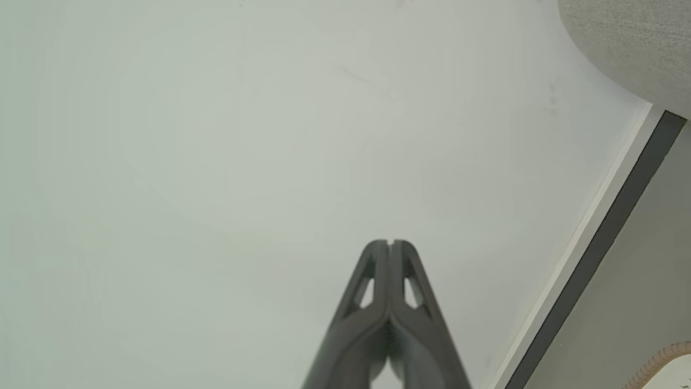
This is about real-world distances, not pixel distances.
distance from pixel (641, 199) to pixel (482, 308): 12.3 in
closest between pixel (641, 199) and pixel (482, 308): Pixel (641, 199)
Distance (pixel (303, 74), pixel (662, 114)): 19.6 in
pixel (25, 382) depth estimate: 29.8 in
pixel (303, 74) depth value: 21.1 in
